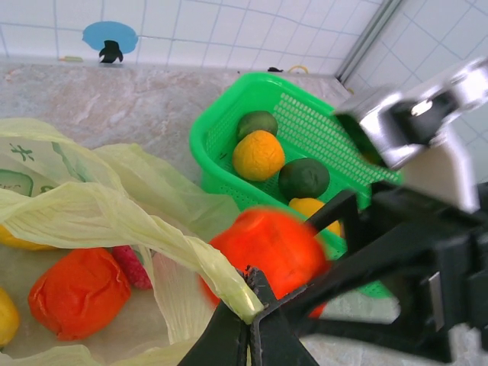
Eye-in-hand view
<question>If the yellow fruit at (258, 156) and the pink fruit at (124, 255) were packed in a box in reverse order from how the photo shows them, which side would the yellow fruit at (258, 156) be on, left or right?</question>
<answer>left</answer>
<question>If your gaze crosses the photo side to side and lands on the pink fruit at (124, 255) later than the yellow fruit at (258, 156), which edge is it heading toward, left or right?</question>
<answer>left</answer>
